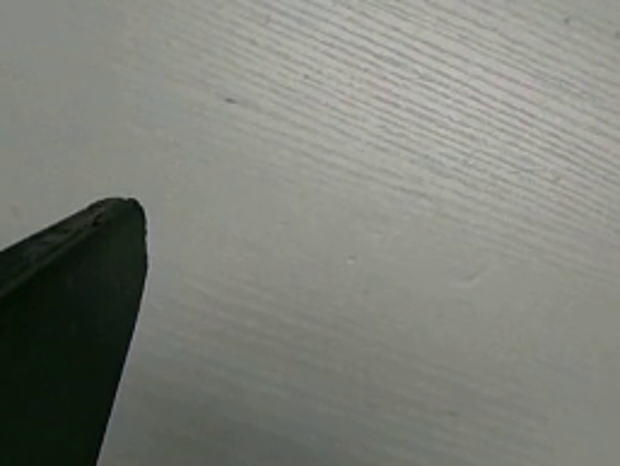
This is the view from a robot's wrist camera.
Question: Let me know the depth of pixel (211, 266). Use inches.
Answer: Approximately 12.2 in.

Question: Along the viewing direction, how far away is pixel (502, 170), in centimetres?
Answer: Approximately 31.1 cm.

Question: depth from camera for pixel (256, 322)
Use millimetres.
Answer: Approximately 310 mm.

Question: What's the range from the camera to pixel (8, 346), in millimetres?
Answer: Approximately 112 mm.

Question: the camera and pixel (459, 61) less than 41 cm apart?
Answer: Yes.

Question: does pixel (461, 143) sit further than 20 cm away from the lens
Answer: Yes.

